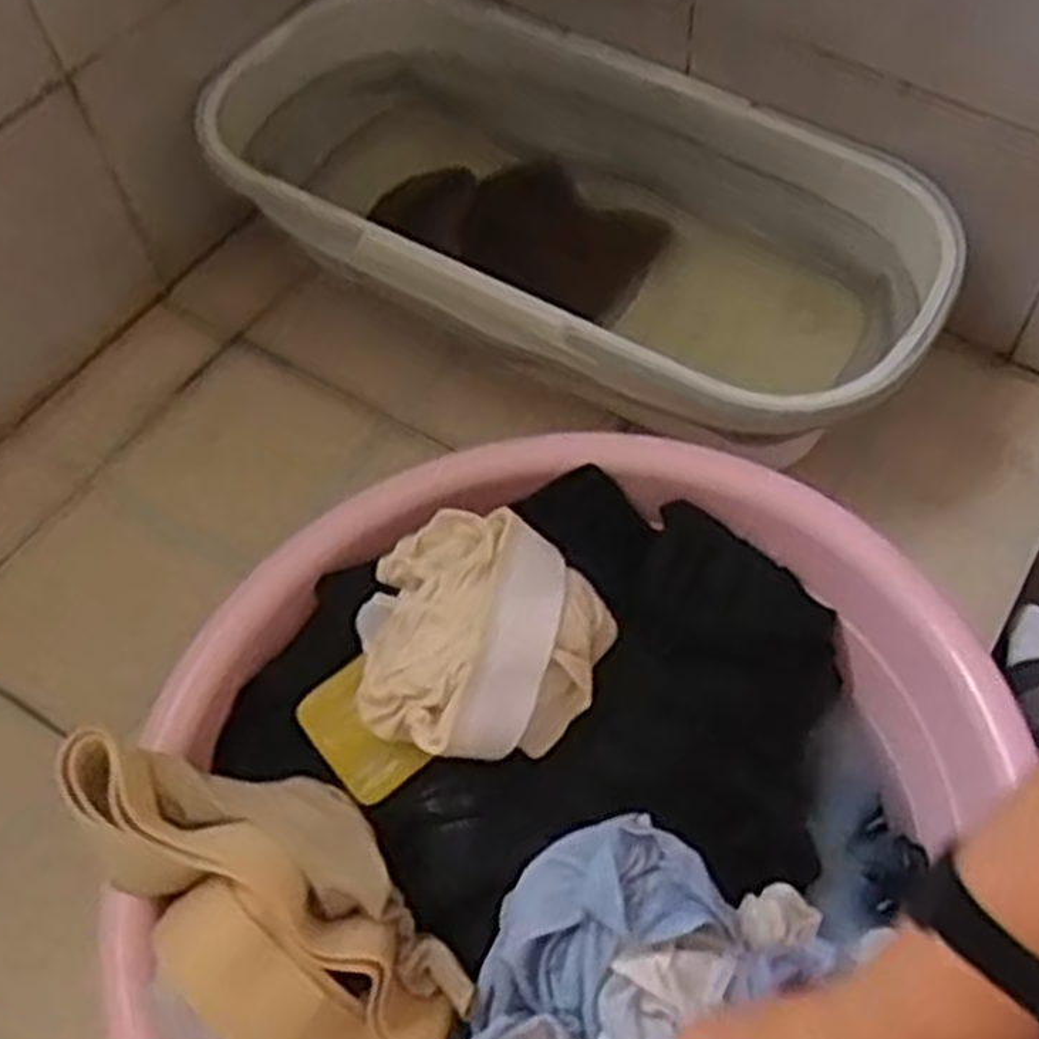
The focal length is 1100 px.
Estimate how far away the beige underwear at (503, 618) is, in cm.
50.8
